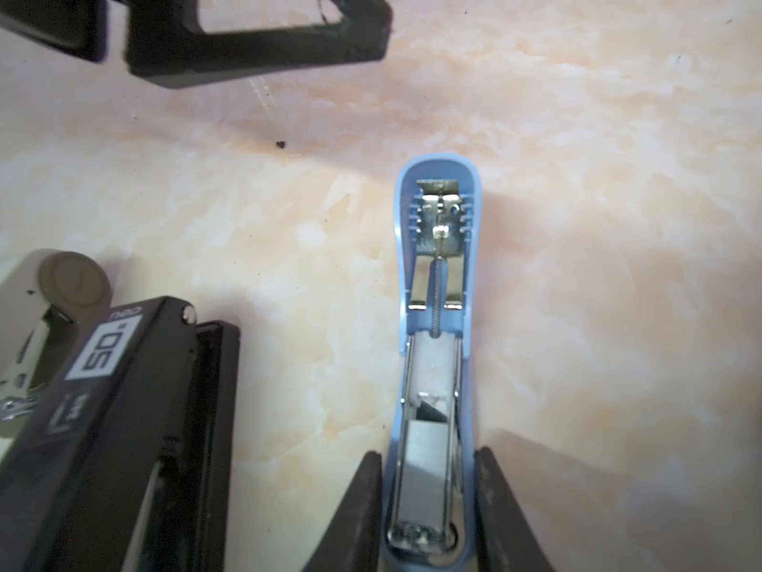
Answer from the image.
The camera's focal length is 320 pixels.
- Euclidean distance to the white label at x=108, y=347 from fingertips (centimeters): 9.6
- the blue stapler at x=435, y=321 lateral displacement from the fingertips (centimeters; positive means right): +0.5
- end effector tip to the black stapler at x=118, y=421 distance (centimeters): 8.0
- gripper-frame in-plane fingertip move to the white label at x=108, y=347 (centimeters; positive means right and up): -9.0, +3.2
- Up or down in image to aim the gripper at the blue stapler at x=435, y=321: up
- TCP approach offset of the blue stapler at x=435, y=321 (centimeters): 2.9
